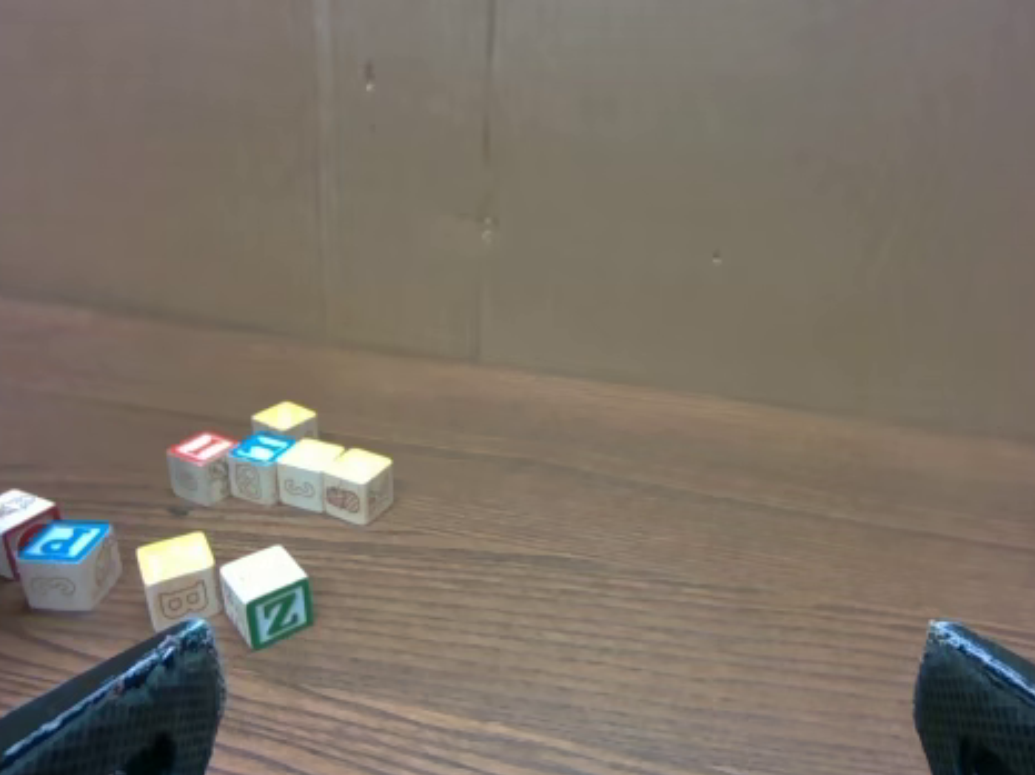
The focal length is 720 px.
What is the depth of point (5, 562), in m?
0.352
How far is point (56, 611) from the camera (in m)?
0.340
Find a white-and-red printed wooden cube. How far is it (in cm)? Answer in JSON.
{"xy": [1, 522], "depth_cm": 35.0}
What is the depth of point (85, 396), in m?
0.537
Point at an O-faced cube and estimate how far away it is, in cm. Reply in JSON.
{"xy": [69, 562], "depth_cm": 32.9}
